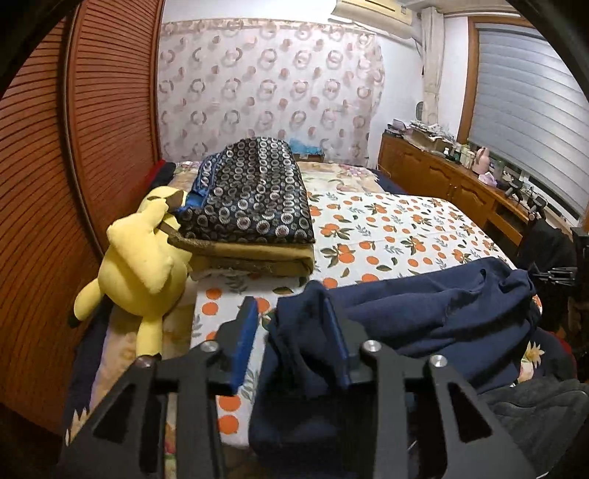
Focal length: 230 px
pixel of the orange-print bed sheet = (x=387, y=228)
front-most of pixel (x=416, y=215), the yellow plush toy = The yellow plush toy
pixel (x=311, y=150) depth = 6.7 feet
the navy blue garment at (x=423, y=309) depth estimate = 0.7 feet
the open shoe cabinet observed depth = Not in this picture
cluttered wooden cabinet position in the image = (x=441, y=177)
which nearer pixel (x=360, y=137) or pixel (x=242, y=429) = Pixel (x=242, y=429)
